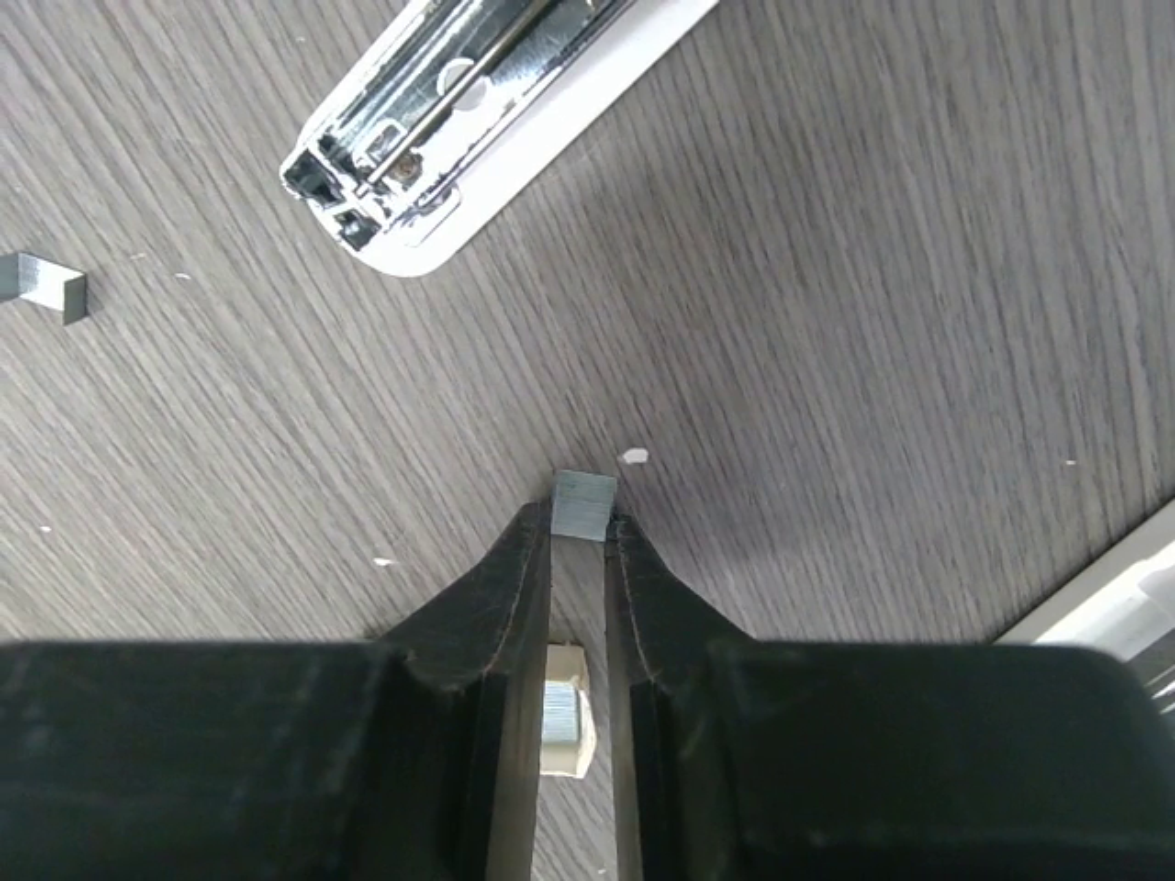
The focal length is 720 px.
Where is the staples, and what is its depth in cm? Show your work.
Pixel: (582, 501)
Endpoints: (577, 538), (586, 474)
Size in the image = √((586 - 577)² + (538 - 474)²) = 65 px
Actual size ≈ 1.4 cm
Distance = focal length × actual size / size in the image = 720 × 1.4 / 65 = 15.5 cm
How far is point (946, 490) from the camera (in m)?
0.14
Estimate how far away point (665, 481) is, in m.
0.15
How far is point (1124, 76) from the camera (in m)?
0.11
